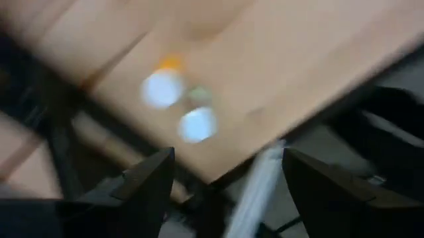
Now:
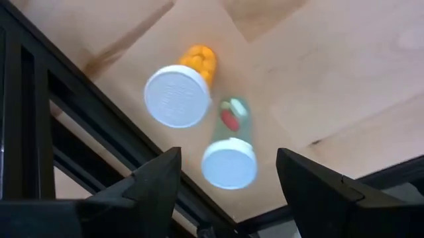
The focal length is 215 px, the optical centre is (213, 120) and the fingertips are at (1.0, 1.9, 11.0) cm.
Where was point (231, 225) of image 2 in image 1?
[205, 184]
